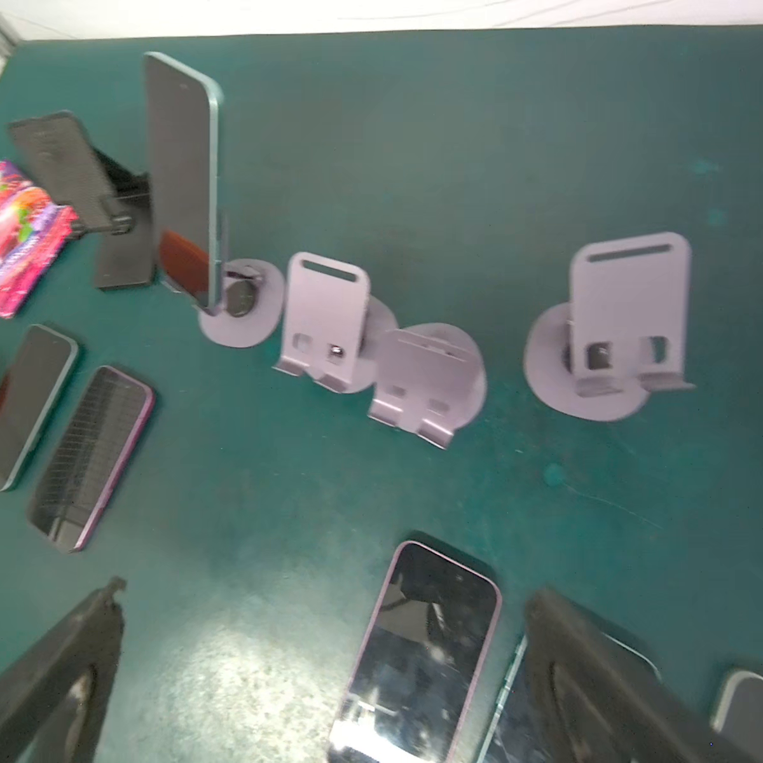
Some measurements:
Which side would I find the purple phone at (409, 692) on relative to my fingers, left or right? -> I'd say right.
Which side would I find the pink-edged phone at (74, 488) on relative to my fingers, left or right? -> I'd say left.
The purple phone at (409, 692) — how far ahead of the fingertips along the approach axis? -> Estimated 0.102 m.
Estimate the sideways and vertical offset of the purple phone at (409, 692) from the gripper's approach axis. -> It's 0.060 m right and 0.222 m down.
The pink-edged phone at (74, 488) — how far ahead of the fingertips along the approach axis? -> 0.239 m.
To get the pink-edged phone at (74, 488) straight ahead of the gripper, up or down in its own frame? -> It's down.
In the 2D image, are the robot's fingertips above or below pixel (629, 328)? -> The robot's fingertips appear below pixel (629, 328) in the 2D image.
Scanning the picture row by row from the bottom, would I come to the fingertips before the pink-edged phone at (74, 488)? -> Yes.
